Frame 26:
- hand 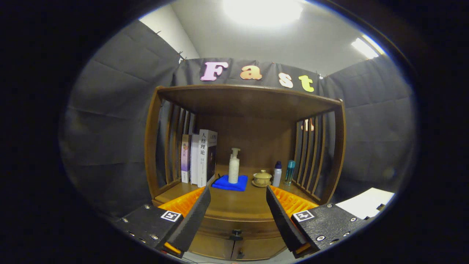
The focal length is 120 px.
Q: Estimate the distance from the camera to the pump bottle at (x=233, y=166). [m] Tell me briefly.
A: About 0.481 metres.
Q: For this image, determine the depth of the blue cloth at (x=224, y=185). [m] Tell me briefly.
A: Looks like 0.439 metres.
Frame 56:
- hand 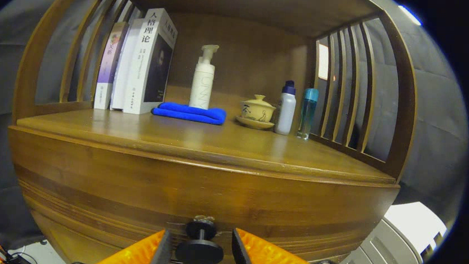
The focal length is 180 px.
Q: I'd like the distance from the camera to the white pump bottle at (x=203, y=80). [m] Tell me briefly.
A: Roughly 0.364 metres from the viewpoint.
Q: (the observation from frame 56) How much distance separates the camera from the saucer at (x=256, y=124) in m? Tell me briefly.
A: Approximately 0.377 metres.
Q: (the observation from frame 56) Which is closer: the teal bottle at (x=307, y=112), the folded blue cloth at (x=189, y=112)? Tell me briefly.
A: The folded blue cloth, it seems.
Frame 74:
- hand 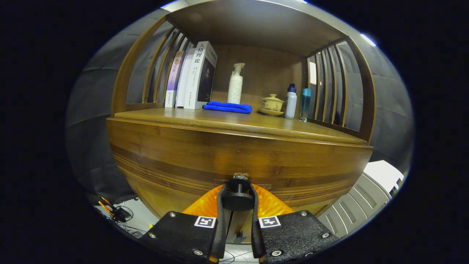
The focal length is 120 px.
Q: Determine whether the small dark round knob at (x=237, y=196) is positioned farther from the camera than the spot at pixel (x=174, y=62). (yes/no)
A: no
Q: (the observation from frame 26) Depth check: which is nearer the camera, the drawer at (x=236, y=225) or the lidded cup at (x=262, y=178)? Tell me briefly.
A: That's the drawer.
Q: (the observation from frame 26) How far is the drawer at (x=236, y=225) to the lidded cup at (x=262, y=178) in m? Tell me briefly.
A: About 0.256 metres apart.
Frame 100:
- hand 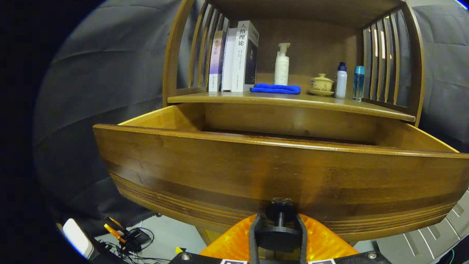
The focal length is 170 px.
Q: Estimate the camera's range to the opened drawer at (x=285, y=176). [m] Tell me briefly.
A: Estimated at 0.123 metres.
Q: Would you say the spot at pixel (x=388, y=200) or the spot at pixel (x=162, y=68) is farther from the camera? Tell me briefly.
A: The spot at pixel (x=162, y=68), I'd say.
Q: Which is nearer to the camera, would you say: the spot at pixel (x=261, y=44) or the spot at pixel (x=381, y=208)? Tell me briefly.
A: The spot at pixel (x=381, y=208), it seems.
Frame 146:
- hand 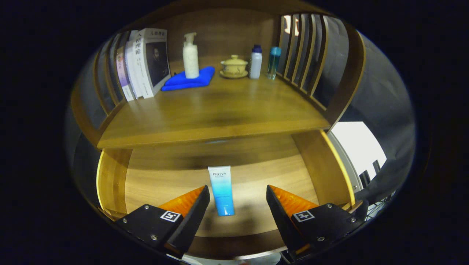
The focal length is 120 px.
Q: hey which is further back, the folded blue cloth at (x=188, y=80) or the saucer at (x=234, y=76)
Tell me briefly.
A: Probably the saucer.
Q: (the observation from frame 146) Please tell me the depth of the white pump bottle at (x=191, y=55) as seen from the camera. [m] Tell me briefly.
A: Roughly 0.229 metres.
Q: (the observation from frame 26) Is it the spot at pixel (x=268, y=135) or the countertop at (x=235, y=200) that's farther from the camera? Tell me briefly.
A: The spot at pixel (x=268, y=135) is further away.
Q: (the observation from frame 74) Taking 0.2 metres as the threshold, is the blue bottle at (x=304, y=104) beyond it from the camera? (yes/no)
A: yes
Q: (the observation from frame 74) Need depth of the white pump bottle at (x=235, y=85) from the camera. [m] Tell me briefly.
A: It's 0.345 metres away.
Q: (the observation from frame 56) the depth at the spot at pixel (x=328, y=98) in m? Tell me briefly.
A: It's 0.402 metres away.
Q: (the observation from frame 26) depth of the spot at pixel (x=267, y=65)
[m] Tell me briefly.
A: 1.095 metres or so.
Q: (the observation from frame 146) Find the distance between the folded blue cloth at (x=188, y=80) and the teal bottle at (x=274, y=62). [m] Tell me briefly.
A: The distance is about 0.265 metres.
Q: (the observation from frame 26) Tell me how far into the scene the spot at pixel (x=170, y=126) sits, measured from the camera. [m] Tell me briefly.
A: Maybe 0.360 metres.
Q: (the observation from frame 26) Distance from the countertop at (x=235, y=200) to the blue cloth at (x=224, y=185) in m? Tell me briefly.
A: My estimate is 0.103 metres.
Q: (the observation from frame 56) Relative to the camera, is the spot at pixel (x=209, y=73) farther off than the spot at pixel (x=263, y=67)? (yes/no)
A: no
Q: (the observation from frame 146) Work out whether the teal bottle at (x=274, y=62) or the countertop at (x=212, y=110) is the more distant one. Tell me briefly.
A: The teal bottle.
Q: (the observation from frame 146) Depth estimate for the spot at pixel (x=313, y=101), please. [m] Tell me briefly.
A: I'd estimate 0.237 metres.
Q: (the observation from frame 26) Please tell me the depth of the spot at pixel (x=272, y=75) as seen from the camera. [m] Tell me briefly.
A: Looks like 1.071 metres.
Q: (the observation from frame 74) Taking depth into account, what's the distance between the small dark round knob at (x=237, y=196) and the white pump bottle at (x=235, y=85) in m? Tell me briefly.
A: Estimated: 0.346 metres.
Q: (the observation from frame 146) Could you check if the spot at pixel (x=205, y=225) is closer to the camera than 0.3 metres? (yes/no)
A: yes
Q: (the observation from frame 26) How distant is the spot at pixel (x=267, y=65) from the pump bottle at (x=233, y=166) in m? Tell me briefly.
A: Approximately 1.275 metres.
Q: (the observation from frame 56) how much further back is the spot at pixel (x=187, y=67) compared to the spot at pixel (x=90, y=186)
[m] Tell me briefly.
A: Just about 0.331 metres.
